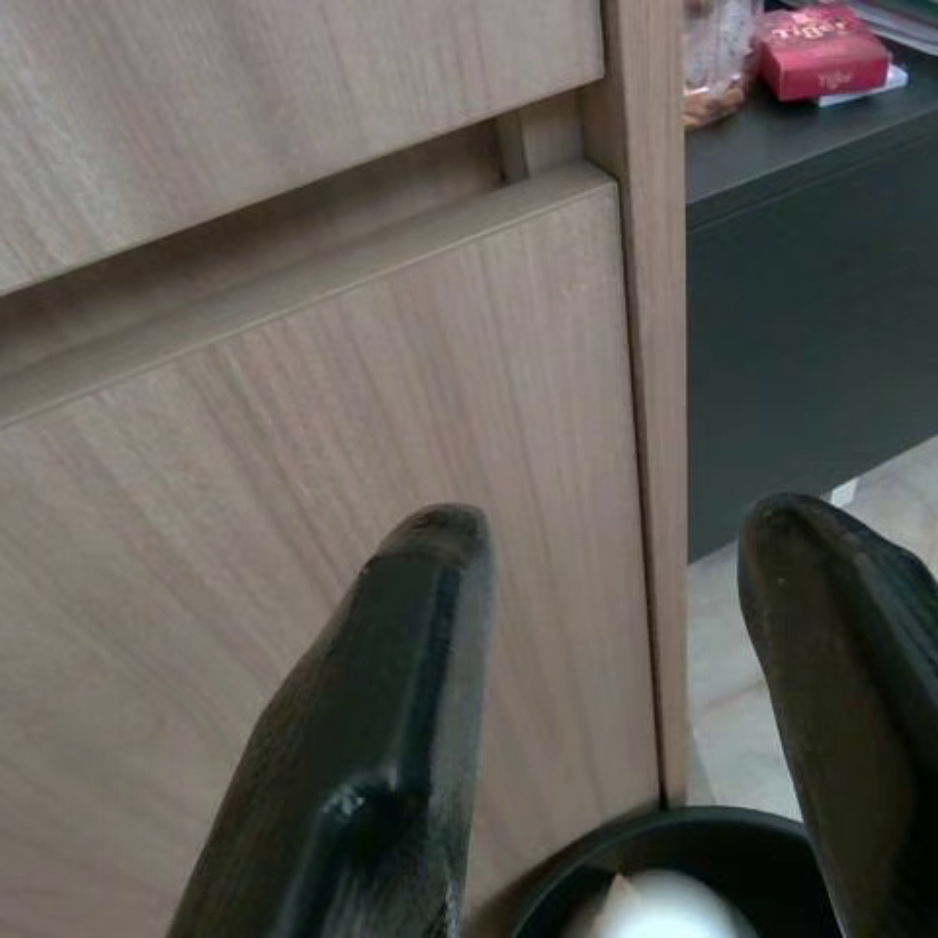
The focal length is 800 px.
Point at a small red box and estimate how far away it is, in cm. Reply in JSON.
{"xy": [823, 49], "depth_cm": 49.6}
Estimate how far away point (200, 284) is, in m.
0.178
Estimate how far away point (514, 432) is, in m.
0.235
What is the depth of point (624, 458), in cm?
26.9
